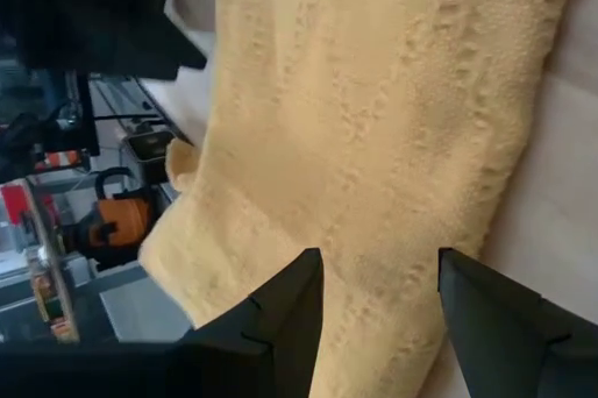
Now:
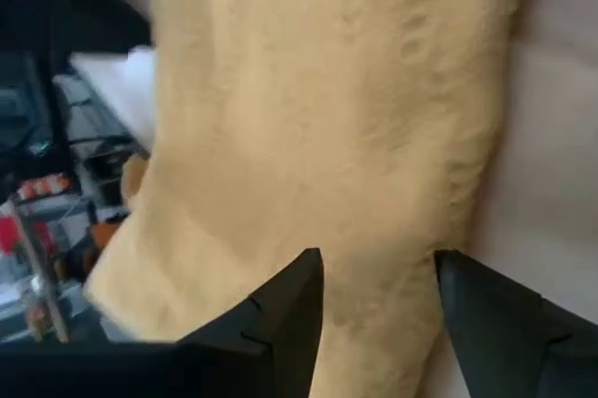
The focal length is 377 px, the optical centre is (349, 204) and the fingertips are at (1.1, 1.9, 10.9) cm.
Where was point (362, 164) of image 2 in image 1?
[408, 164]
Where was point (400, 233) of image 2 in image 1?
[439, 222]
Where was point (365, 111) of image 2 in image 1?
[415, 120]
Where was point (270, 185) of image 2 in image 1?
[317, 175]
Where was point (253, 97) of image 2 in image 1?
[307, 97]
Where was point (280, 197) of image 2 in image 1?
[327, 186]
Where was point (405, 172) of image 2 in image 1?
[445, 174]
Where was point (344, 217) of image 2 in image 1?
[386, 207]
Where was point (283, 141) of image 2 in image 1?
[333, 138]
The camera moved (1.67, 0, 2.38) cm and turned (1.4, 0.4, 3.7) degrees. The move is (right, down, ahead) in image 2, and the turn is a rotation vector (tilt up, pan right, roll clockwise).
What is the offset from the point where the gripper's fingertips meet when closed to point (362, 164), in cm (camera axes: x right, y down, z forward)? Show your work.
Same point in image 1: (408, 164)
Lens distortion: small
Without the rotation = (408, 164) rotated by (-1.4, -0.4, -3.7) degrees = (403, 170)
Parallax in x = 403 − 362 = 41 px
Pixels from centre = 403 − 349 = 54 px
Depth = (focal length × move right − pixels from centre × move ahead) / parallax = (377 × 1.67 − 54 × 2.38) / 41 = (629.59 − 128.52) / 41 = 501.07 / 41 = 12.2 cm
Right of the camera = (x − centre x) × depth / focal length = (362 − 349) × 12.2 / 377 = 0.4 cm
Down from the camera = (y − centre y) × depth / focal length = (164 − 204) × 12.2 / 377 = -1.3 cm
Offset = (right, down, depth) − fingertips = (0.4, -1.3, 12.2) − (1.1, 1.9, 10.9) = (-0.7, -3.2, 1.3) cm
Between the fingers? no
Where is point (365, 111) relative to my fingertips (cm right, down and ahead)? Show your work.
Same point in image 1: (415, 120)
Lens distortion: small
Without the rotation = (415, 120) rotated by (-1.4, -0.4, -3.7) degrees = (407, 126)
Parallax in x = 407 − 365 = 42 px
Pixels from centre = 407 − 349 = 58 px
Depth = (focal length × move right − pixels from centre × move ahead) / parallax = (377 × 1.67 − 58 × 2.38) / 42 = (629.59 − 138.04) / 42 = 491.55 / 42 = 11.7 cm
Right of the camera = (x − centre x) × depth / focal length = (365 − 349) × 11.7 / 377 = 0.5 cm
Down from the camera = (y − centre y) × depth / focal length = (111 − 204) × 11.7 / 377 = -2.9 cm
Offset = (right, down, depth) − fingertips = (0.5, -2.9, 11.7) − (1.1, 1.9, 10.9) = (-0.6, -4.8, 0.8) cm
Between the fingers? no
